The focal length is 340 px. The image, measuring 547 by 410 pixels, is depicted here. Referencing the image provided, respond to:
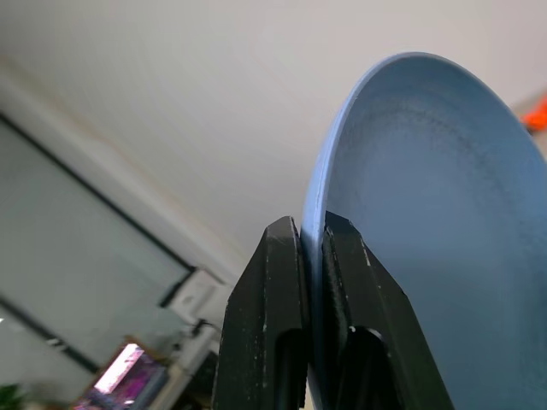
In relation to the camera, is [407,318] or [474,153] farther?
[474,153]

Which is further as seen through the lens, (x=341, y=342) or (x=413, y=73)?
(x=413, y=73)

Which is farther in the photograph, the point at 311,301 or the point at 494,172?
the point at 494,172

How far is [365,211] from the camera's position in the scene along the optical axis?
5.25 inches

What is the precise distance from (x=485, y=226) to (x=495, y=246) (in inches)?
0.51

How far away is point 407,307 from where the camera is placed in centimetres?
6.4

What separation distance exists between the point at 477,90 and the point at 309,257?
0.476ft

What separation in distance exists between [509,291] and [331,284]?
166 mm

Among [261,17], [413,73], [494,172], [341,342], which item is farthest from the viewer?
[261,17]

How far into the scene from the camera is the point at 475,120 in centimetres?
17.5

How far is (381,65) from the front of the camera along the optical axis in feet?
0.381

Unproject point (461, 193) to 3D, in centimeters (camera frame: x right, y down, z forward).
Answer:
(10.3, -0.6, 17.9)

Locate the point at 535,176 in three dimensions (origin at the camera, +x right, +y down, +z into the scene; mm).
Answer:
(150, -16, 187)

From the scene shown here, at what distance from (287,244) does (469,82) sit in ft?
0.462

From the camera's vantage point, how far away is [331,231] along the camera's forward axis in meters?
0.077

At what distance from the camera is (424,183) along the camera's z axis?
0.531ft

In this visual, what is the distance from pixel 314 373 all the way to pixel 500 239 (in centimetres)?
17.1

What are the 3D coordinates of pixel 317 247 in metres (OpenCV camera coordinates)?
(0.011, 0.010, 0.076)

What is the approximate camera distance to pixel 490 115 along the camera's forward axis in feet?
0.577

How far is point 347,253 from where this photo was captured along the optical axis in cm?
7.2

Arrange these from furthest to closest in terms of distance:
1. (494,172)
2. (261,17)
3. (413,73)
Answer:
(261,17) > (494,172) > (413,73)

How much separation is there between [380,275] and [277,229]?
0.026m

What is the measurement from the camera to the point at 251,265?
0.237 ft
